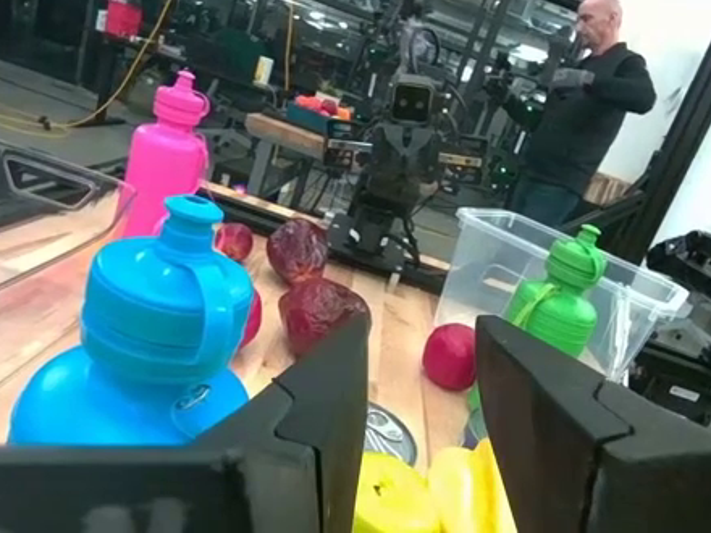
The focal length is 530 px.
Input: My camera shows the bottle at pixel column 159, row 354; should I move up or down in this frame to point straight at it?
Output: The answer is down.
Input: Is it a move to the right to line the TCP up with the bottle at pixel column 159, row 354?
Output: No.
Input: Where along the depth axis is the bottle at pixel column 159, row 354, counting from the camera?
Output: It's about 14.0 centimeters away.
